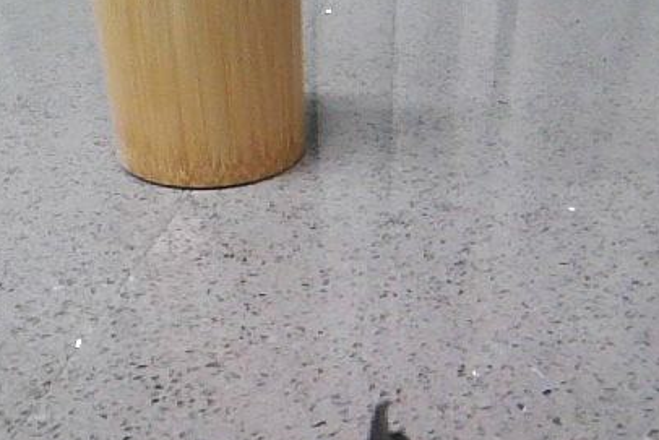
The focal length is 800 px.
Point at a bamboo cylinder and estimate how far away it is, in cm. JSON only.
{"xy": [195, 44], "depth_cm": 28.6}
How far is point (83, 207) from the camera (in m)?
0.307
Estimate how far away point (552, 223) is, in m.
0.294
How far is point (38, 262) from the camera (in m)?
0.273
